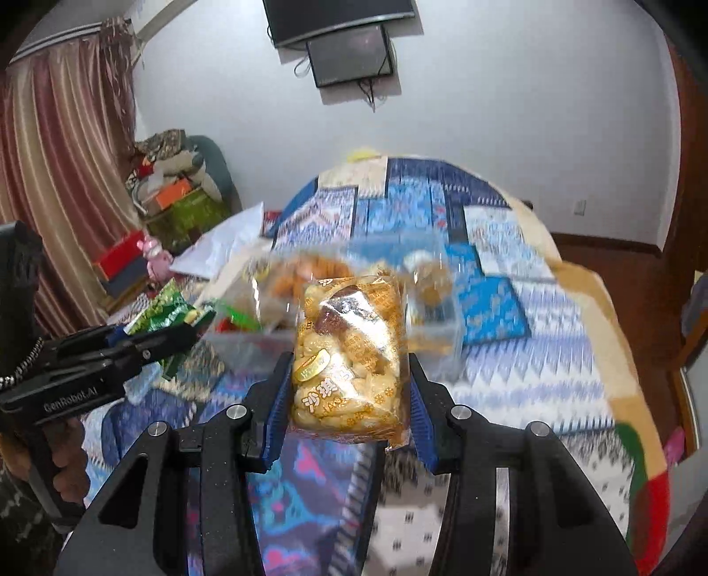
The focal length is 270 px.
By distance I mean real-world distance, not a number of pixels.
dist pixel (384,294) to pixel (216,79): 1.87 metres
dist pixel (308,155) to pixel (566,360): 1.54 metres
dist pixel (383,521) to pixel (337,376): 0.14 metres
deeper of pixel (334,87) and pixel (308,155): pixel (308,155)
